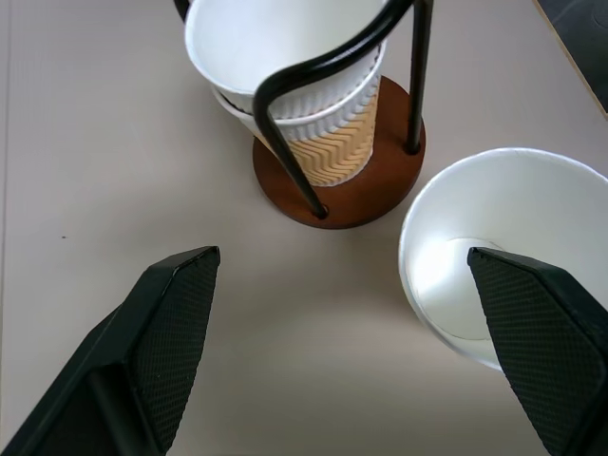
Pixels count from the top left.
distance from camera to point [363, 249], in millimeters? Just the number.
221
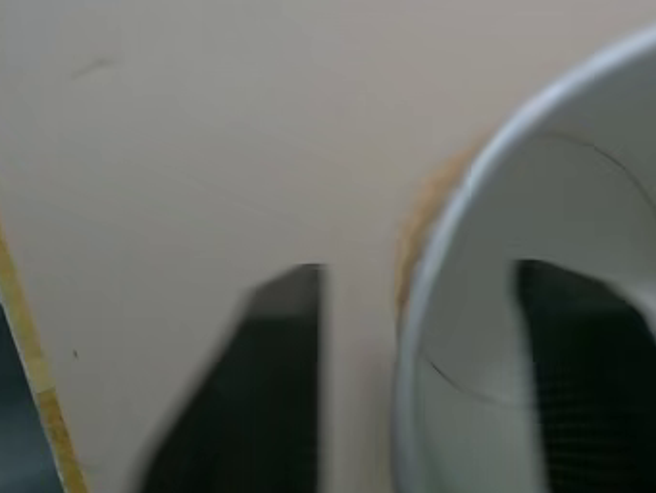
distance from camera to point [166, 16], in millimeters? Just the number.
149
